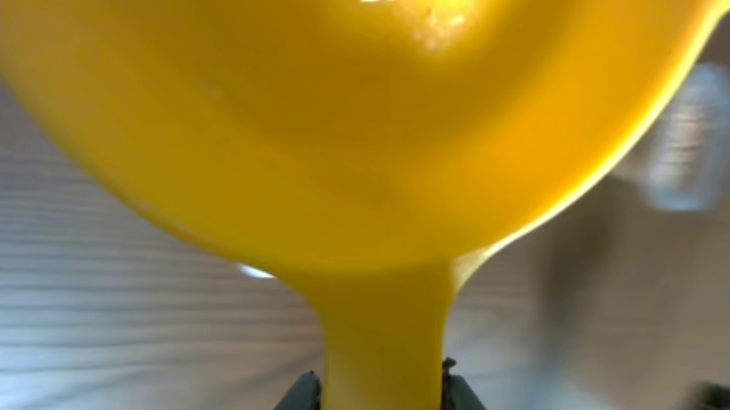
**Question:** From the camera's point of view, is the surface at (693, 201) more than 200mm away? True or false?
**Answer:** True.

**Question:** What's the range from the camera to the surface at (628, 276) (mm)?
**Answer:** 625mm.

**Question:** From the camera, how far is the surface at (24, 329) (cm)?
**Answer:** 18.2cm.

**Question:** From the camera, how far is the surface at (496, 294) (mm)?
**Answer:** 408mm.

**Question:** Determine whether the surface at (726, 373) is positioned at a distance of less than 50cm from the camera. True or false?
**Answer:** False.

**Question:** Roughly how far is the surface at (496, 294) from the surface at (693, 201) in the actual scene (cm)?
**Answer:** 24.0cm.

